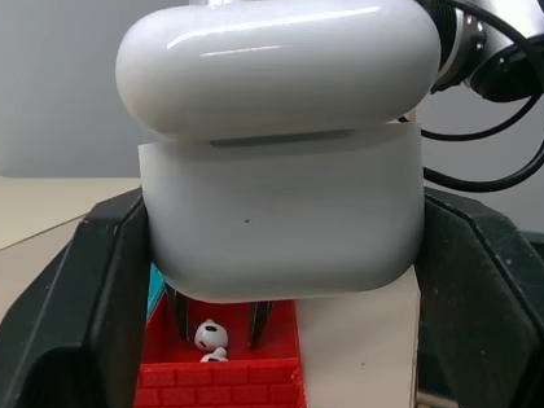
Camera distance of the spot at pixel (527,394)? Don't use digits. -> seven centimetres
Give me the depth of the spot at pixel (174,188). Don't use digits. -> eight centimetres
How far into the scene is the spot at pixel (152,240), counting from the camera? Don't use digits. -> nine centimetres
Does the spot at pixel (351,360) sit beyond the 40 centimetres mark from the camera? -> nope
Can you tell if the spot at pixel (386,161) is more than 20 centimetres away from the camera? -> nope
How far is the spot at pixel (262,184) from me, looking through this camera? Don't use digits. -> nine centimetres
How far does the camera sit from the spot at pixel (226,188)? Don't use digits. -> eight centimetres
